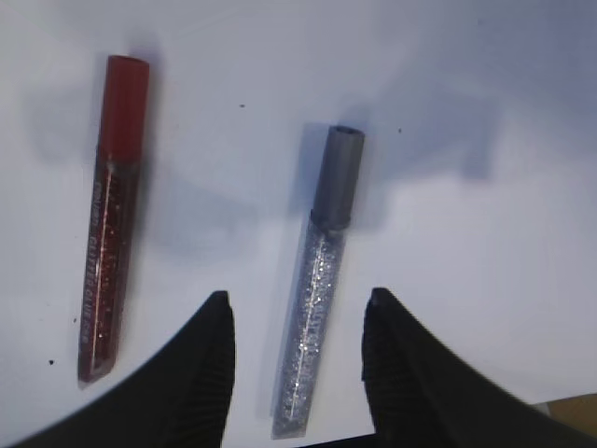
### To put a marker next to the red glitter glue tube seen at x=113, y=215 on the side nearest the silver glitter glue tube seen at x=319, y=281, should it go on the right or left of the red glitter glue tube seen at x=113, y=215 in the photo?
(a) right
(b) left
a

### To get the red glitter glue tube seen at x=113, y=215 farther from the gripper, should someone slide it left or right in the camera image?
(a) right
(b) left
b

